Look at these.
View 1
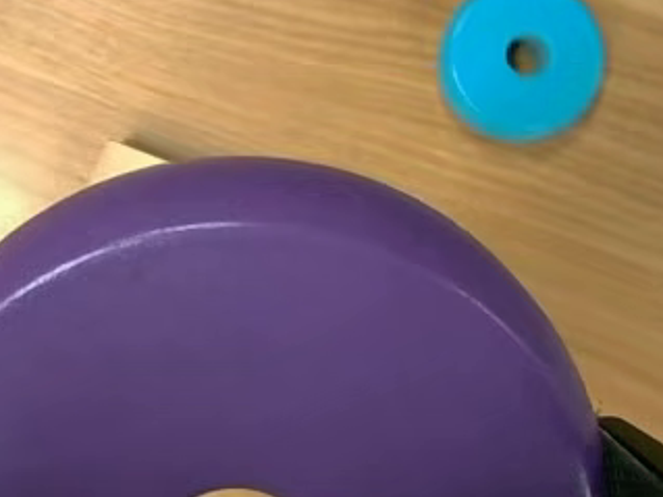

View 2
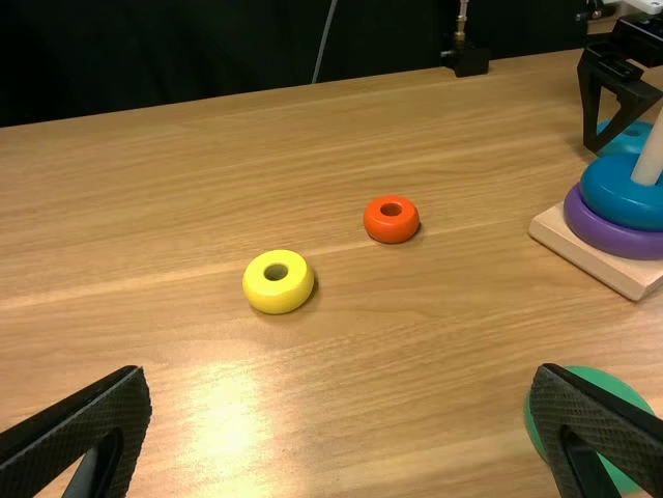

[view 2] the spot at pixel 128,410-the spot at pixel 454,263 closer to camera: spot at pixel 128,410
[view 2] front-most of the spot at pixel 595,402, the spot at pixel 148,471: spot at pixel 595,402
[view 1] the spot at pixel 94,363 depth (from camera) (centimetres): 7.5
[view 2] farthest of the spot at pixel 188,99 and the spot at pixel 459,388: spot at pixel 188,99
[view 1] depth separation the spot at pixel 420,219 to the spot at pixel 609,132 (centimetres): 24.9
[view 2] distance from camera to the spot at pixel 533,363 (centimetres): 23.2
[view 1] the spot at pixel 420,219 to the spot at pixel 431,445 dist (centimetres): 2.2
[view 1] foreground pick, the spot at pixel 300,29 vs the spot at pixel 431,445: spot at pixel 431,445
